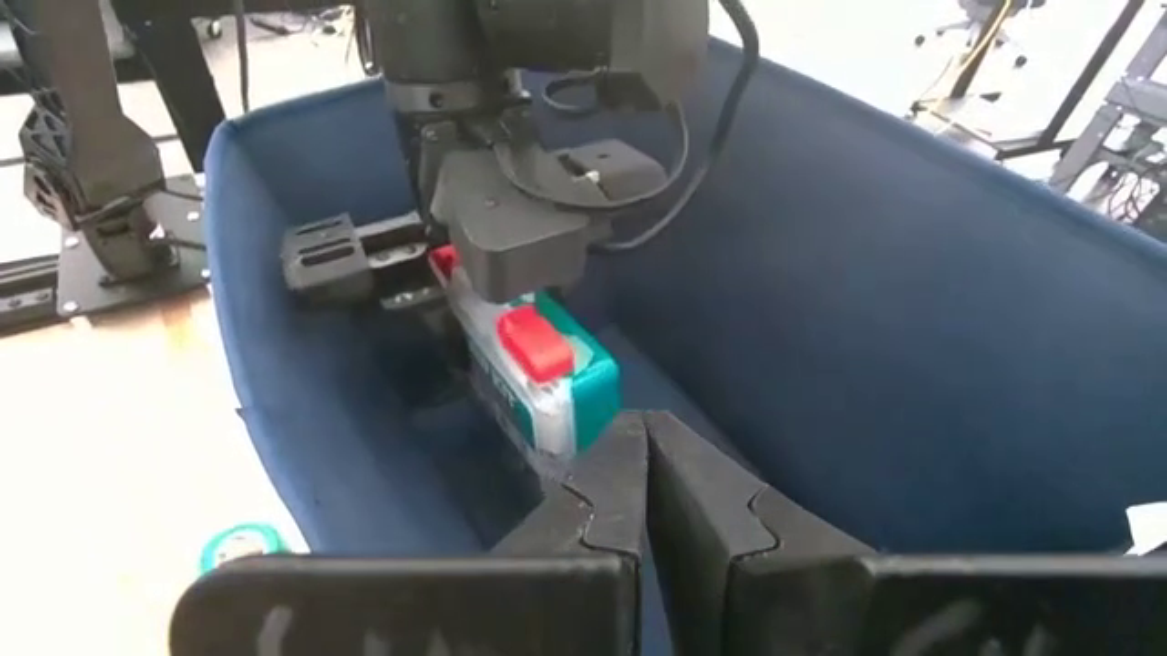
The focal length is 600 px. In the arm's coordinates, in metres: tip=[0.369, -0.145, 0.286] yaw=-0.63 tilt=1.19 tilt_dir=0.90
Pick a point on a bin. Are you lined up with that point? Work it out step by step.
Bin: at (876, 290)
Going straight down, the gripper lands: below the picture
Offset right in the picture ≈ 0.149 m
Offset up in the picture ≈ 0.172 m
Picture right, in the arm's axes = (cos(yaw), sin(yaw)) = (cos(-0.63), sin(-0.63)) = (0.808, -0.589)
Picture up, in the arm's axes = (-sin(yaw), cos(yaw)) = (0.589, 0.808)
Move = offset right × picture right + offset up × picture up = 0.149 × (0.808, -0.589) + 0.172 × (0.589, 0.808) = (0.222, 0.051) m
Target = tip + move = (0.369, -0.145) + (0.222, 0.051) = (0.591, -0.094) m
Distance to move = √(0.222² + 0.051²) = 0.228 m
Lined up (within 0.02 m)? 0.228 ≥ 0.02, so no
